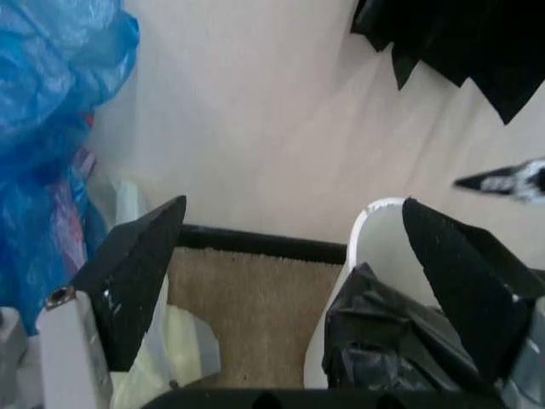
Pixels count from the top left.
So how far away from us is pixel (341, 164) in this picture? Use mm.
530 millimeters.

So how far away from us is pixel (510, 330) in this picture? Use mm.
74 millimeters.

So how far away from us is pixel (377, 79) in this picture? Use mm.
436 millimeters.

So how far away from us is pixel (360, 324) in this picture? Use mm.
264 millimeters.

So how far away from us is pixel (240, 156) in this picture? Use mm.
501 millimeters.

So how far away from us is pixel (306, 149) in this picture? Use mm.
503 millimeters.

